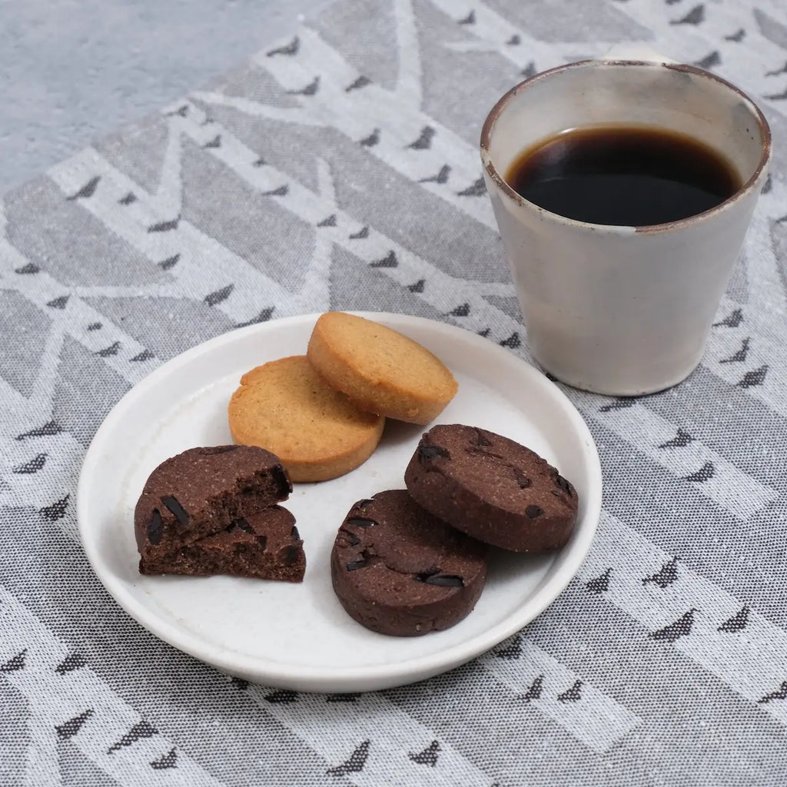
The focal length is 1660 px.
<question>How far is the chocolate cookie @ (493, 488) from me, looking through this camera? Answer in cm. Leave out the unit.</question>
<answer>46.3</answer>
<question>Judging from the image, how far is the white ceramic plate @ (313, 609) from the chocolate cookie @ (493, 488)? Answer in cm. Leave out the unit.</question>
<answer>6.3</answer>
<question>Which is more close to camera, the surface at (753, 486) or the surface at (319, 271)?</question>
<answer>surface at (753, 486)</answer>
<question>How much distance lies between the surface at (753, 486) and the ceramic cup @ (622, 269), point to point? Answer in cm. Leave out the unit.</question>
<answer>8.1</answer>
